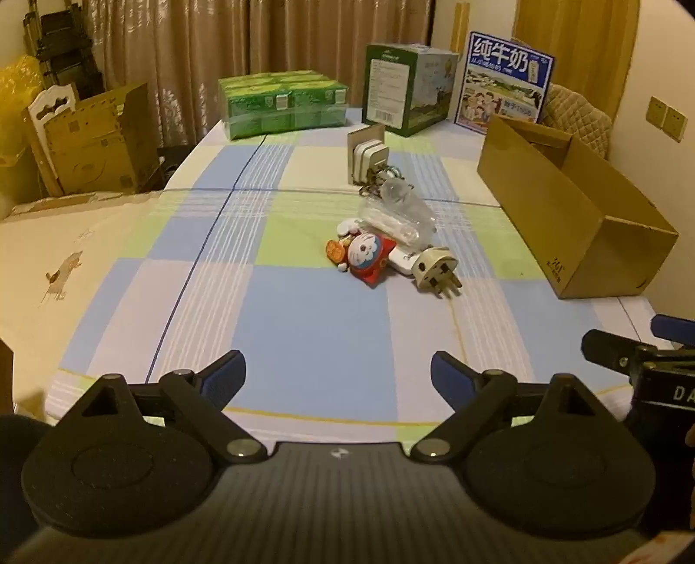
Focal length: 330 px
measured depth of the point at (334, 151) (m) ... 0.591
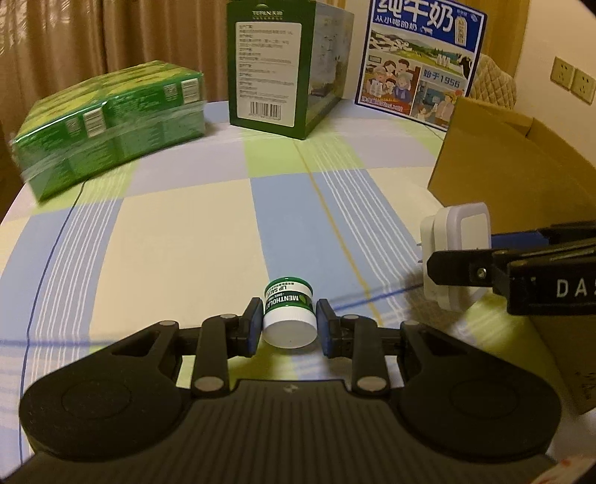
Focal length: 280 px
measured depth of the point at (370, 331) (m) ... 0.092
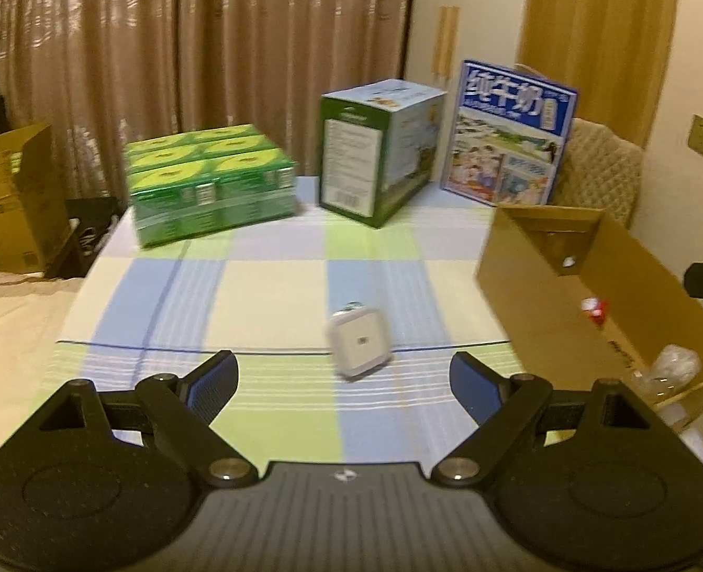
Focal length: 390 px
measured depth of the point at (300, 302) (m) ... 0.494
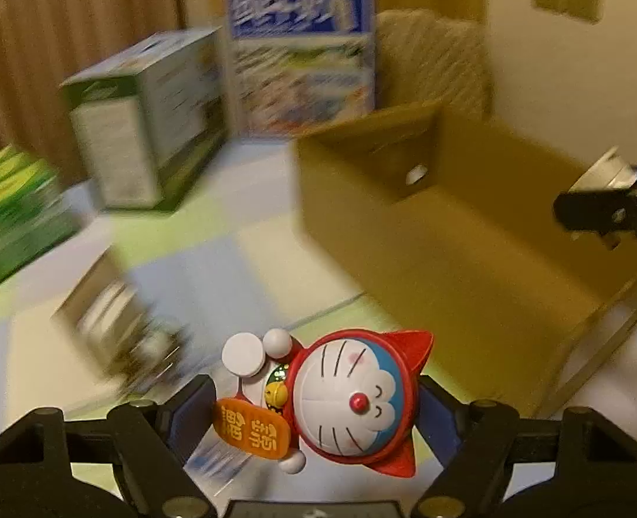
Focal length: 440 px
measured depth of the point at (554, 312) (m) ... 0.394
